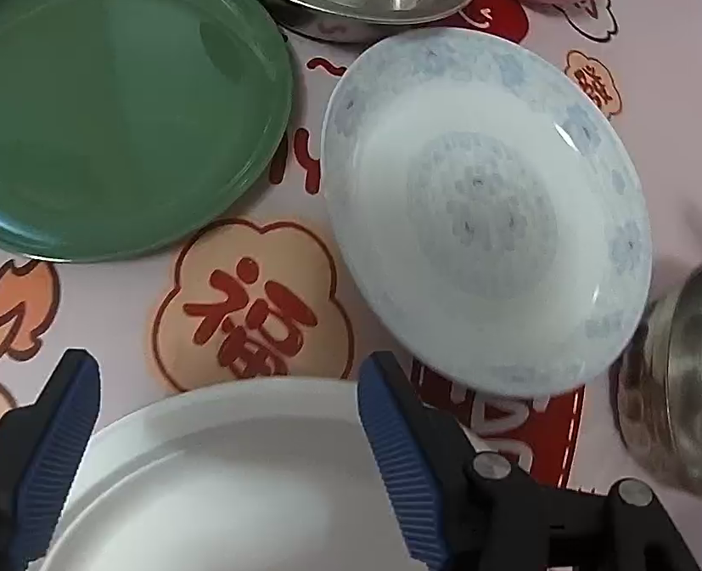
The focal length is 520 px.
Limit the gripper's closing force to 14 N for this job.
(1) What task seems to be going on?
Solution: Picking up or arranging plates
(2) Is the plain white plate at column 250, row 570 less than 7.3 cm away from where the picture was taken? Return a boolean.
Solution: false
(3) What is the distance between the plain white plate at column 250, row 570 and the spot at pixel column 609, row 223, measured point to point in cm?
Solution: It's about 23.4 cm.
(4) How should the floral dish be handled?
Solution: Grip the rim gently, keep it level
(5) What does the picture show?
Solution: A gripper with blue ridged pads is over a plain white plate, with a green plate, a floral-patterned dish and shiny metal containers nearby on a pink patterned surface.
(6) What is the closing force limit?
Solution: 14 N
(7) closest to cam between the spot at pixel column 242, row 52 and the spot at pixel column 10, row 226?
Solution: The spot at pixel column 10, row 226 is closer to the camera.
